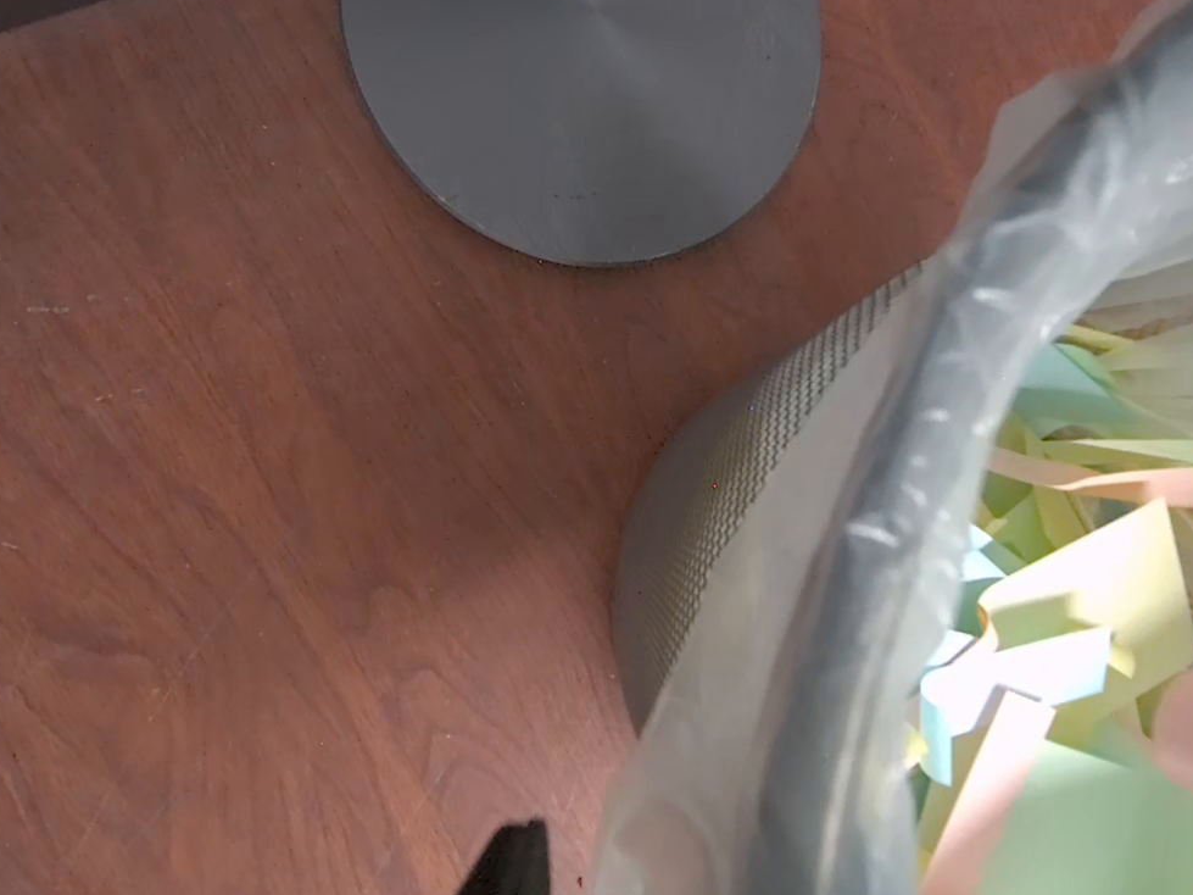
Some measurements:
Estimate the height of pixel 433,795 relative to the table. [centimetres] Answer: 0.0cm
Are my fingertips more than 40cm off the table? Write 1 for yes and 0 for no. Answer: 0
